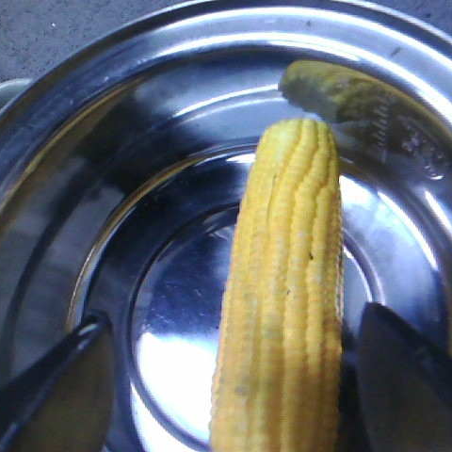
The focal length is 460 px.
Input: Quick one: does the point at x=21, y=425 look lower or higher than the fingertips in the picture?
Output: lower
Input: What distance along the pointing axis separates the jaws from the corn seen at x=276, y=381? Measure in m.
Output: ~0.018 metres
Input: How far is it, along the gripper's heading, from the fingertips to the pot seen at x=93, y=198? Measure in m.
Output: ~0.118 metres
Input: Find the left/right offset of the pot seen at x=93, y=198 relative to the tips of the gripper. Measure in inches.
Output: 2.6 inches left
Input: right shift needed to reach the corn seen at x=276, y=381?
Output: yes
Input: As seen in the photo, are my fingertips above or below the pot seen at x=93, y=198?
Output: below
